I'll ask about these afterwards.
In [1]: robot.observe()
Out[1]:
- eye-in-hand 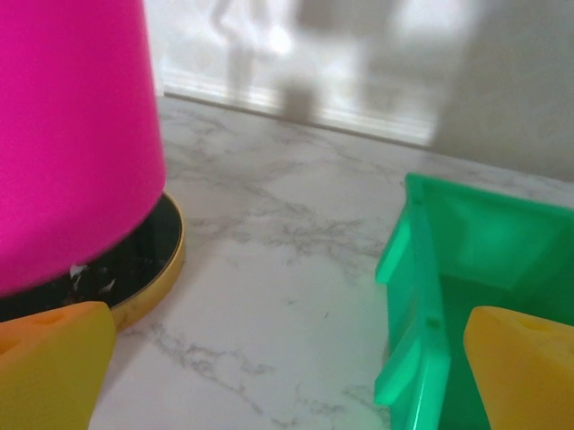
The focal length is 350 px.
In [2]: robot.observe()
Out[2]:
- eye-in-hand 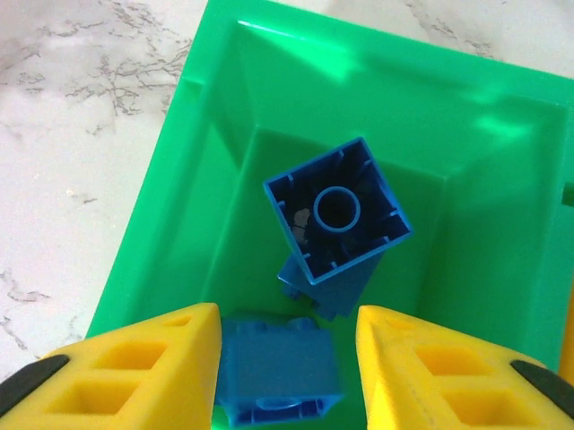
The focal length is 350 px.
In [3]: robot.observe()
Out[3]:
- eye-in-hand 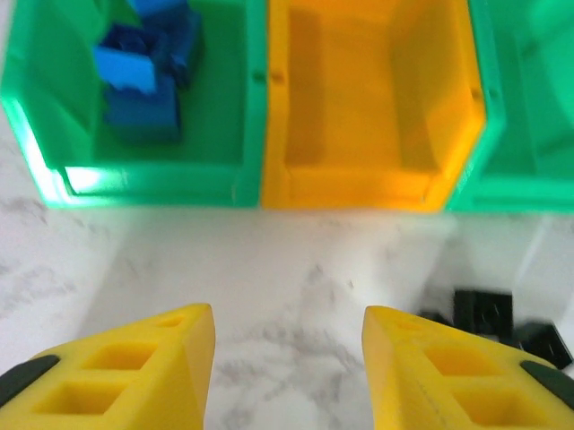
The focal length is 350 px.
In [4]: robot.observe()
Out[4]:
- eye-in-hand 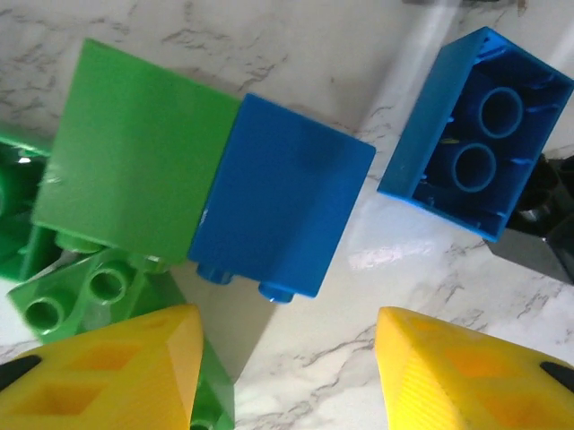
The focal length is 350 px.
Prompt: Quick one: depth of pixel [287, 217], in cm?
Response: 7.9 cm

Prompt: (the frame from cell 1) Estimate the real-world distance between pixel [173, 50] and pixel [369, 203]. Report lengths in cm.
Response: 32.7 cm

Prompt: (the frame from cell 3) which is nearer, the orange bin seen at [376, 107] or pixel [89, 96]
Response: pixel [89, 96]

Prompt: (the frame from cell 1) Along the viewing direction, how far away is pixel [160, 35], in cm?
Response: 44.9 cm

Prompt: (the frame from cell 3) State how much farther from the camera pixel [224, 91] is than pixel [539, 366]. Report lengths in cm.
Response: 19.0 cm

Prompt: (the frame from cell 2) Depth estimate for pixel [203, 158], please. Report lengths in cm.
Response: 11.2 cm

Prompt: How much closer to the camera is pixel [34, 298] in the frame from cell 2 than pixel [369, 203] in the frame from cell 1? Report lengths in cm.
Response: 17.9 cm

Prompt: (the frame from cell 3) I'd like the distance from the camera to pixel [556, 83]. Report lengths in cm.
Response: 27.0 cm

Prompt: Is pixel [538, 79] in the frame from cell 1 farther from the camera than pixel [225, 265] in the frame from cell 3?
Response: yep

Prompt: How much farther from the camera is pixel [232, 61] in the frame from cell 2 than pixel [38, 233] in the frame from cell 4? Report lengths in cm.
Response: 2.8 cm

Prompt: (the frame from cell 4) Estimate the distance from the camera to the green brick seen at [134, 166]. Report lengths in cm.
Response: 7.1 cm

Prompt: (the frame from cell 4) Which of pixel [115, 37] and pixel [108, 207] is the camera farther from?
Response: pixel [115, 37]

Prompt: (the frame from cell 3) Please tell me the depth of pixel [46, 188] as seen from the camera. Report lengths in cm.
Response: 18.7 cm

